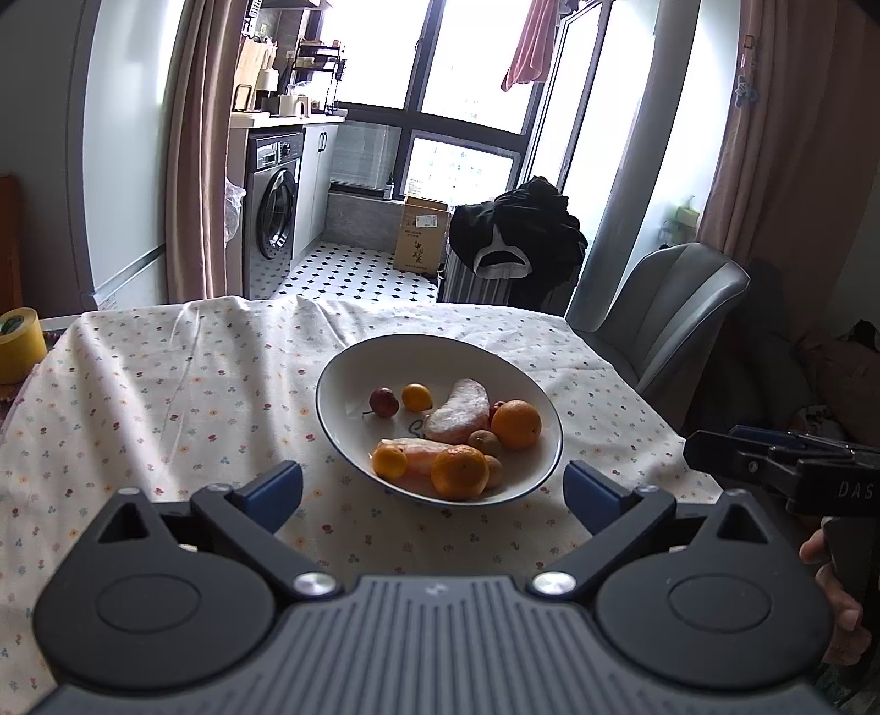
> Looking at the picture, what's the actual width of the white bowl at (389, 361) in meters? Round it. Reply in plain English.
Roughly 0.20 metres.
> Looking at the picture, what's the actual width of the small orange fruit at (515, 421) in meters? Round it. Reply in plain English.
Roughly 0.04 metres.
